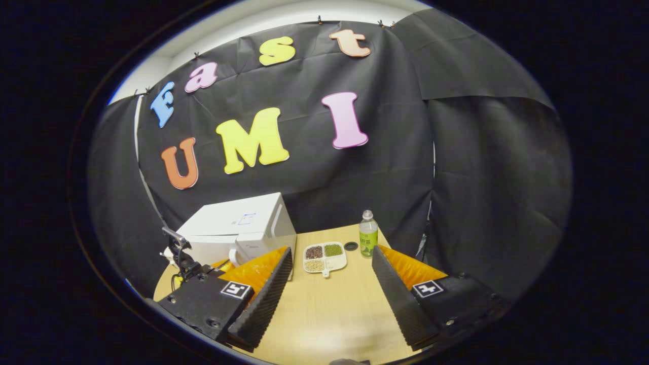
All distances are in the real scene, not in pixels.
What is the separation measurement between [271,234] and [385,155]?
62.9cm

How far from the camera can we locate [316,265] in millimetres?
503

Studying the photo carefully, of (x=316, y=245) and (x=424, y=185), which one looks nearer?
(x=316, y=245)

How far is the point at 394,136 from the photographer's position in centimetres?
70.4

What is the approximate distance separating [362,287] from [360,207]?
486mm

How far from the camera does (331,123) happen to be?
68.3cm

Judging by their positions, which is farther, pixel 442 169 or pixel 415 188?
pixel 415 188

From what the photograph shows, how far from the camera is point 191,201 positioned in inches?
26.40

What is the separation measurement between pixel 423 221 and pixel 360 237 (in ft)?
2.142

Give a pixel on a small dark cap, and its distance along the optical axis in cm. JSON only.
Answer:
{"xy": [351, 246], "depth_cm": 58.2}

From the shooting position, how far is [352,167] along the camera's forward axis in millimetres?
746

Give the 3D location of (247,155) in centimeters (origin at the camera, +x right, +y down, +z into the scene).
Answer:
(-38.9, -16.8, 70.7)

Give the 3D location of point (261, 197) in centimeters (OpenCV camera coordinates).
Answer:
(-26.2, 5.4, 60.5)

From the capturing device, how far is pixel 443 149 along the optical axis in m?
0.639

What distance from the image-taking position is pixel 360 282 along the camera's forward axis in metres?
0.413

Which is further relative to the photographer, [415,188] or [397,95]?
[415,188]

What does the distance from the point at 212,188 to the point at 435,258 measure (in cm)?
149.1

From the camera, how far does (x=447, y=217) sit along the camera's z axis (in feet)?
2.321
